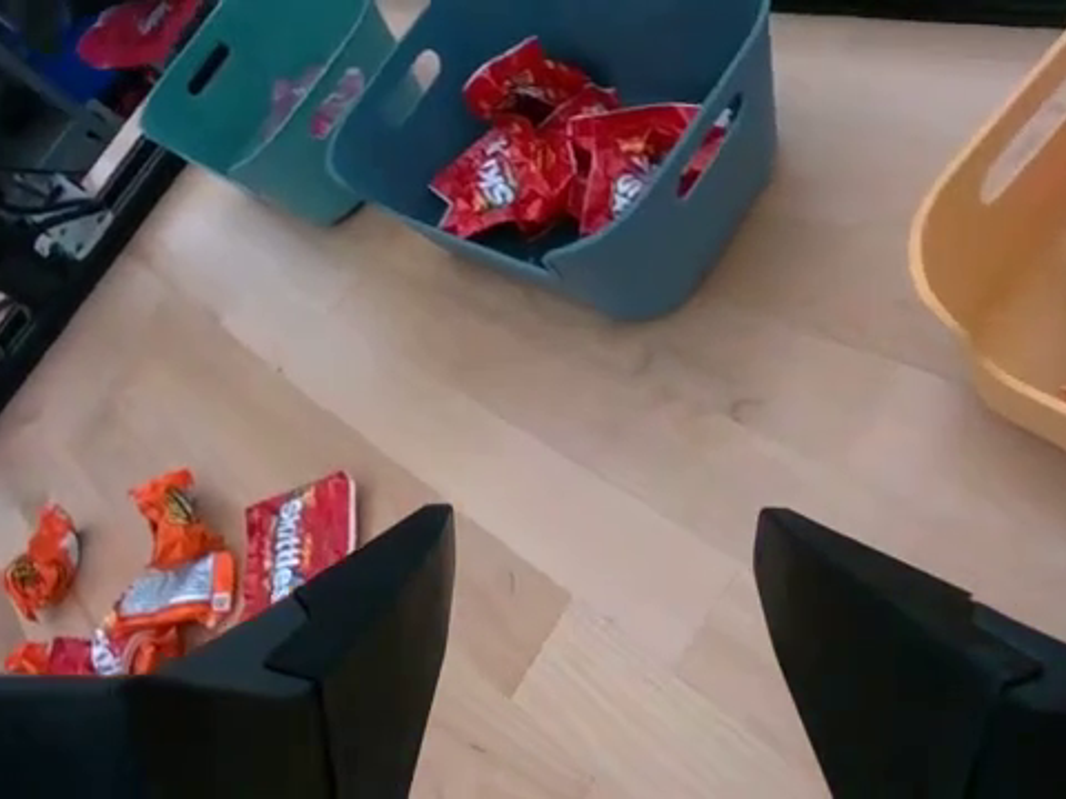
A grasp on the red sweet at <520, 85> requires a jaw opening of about 2.0 in.
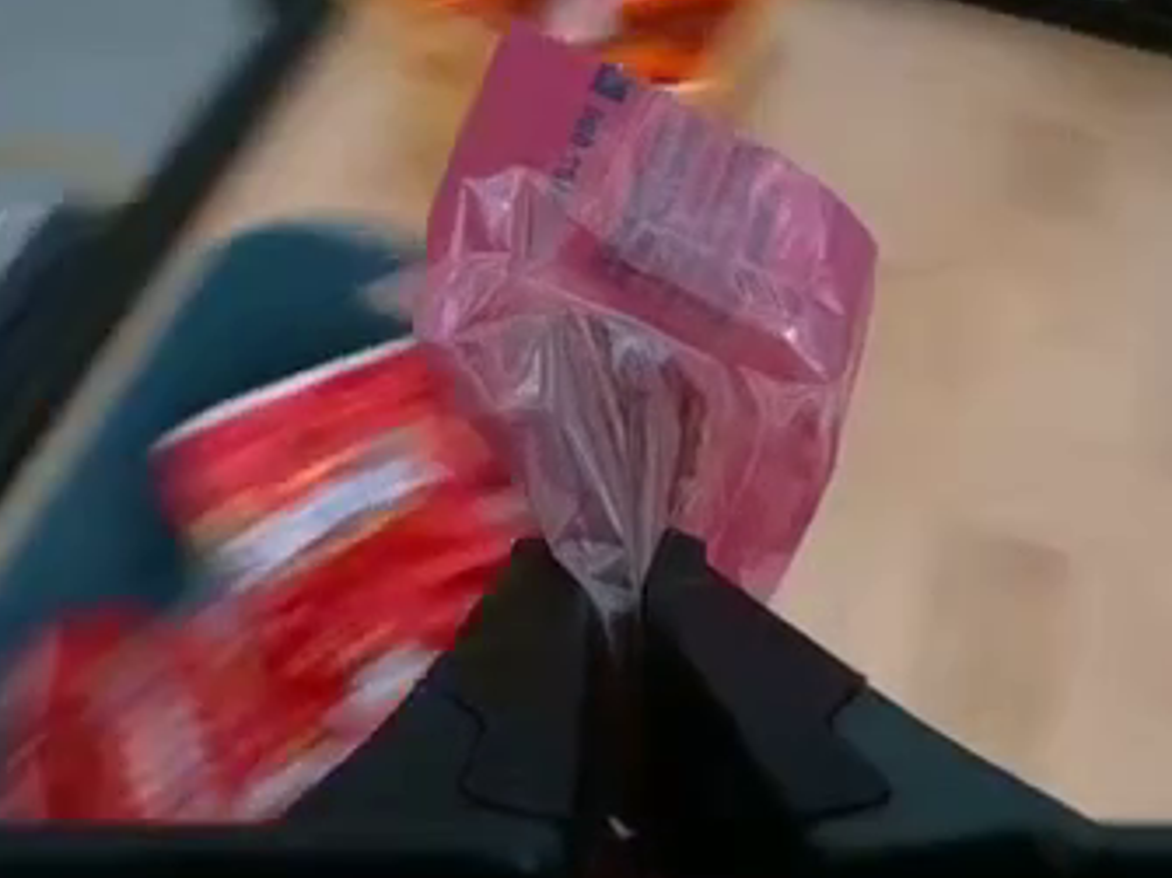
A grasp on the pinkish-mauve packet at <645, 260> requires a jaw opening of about 1.7 in.
